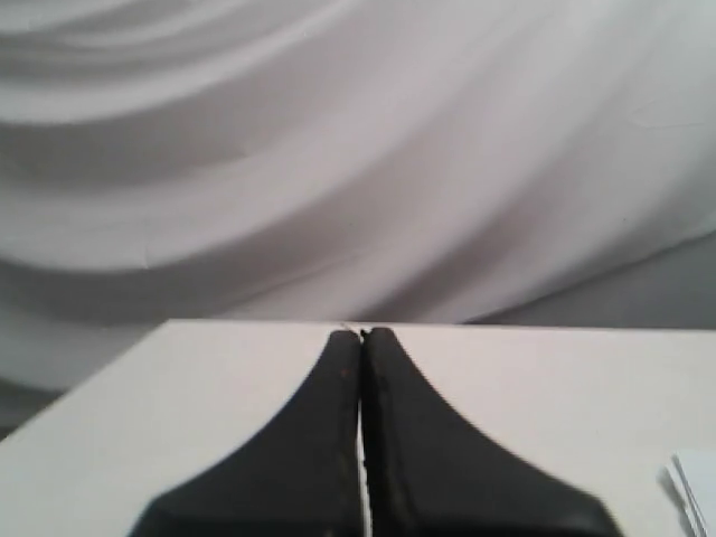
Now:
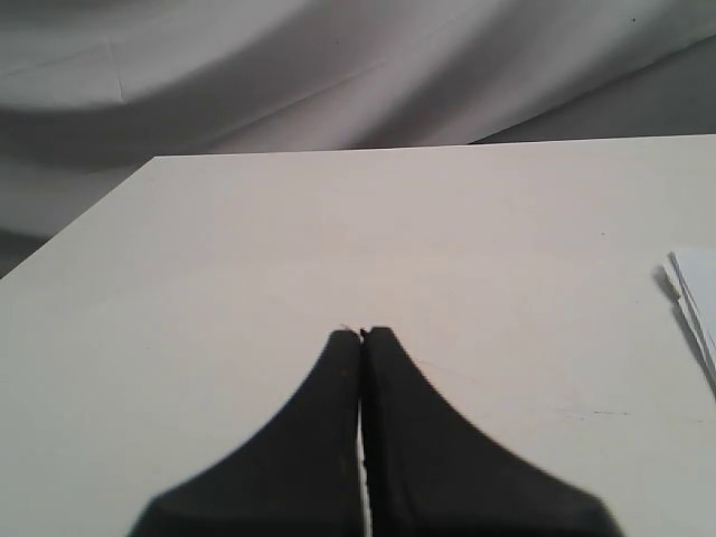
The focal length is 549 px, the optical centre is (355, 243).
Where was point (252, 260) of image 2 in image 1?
hidden
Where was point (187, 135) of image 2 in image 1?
[202, 300]
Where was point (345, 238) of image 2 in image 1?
hidden
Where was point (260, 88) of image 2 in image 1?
[275, 260]
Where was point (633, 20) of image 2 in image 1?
[622, 219]
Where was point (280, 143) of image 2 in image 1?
[290, 311]
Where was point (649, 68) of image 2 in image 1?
[641, 261]
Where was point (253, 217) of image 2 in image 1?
[257, 389]
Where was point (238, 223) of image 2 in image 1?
[242, 394]
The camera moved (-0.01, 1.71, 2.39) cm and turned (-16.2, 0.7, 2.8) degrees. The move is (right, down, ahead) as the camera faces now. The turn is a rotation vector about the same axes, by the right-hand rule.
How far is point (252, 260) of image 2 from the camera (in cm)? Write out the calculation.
In image 1: hidden, so can't triangulate
Depth ≈ 48.9 cm
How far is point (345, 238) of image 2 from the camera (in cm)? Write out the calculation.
In image 1: hidden, so can't triangulate
Depth ≈ 49.9 cm
